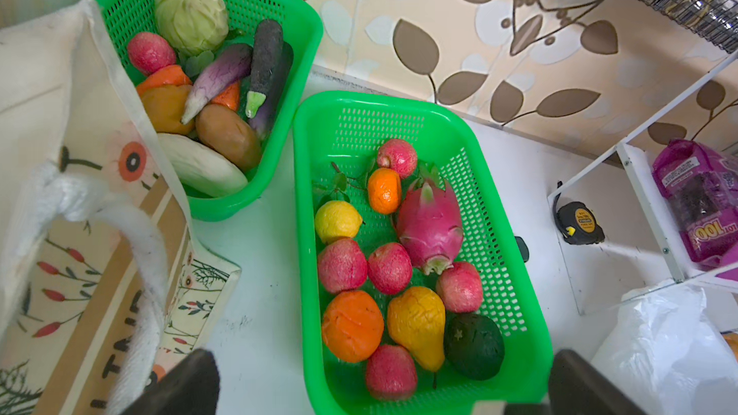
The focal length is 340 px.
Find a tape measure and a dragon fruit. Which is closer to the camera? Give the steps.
Tape measure: pixel (577, 225), depth ≈ 57.8 cm
Dragon fruit: pixel (428, 217), depth ≈ 42.4 cm
Depths: 42.4 < 57.8
Answer: dragon fruit
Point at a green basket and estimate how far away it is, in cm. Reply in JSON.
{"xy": [343, 123], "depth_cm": 47.0}
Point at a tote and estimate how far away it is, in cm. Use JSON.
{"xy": [61, 286], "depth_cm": 18.3}
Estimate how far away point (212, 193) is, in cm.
39.2
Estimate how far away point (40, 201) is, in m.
0.115
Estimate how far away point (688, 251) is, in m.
0.424
